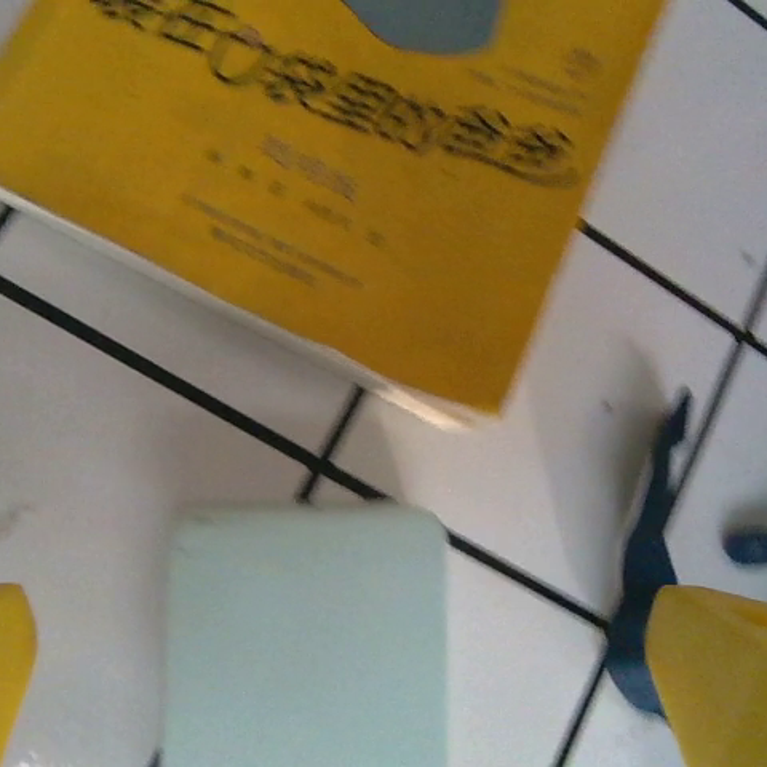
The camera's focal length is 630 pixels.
- What's the end-effector-frame vertical offset between the gripper's line and the yellow booklet at 315,158 (millimeters)? Positive means down.
= -54
- pointing at the pale mint box at 310,639: required horizontal and vertical move
Give it in millimeters. Count left and down as positive.
= [+6, +39]
- how much further forward from the gripper tips to the pale mint box at 310,639
Give it in millimeters.
= 30
- From the fingertips, how far forward (along the gripper axis) is the yellow booklet at 315,158 (millimeters)?
= 94
- Which direction and how far sideways to align the fingertips with the yellow booklet at 315,158 (millimeters)? Count left as positive.
= +5
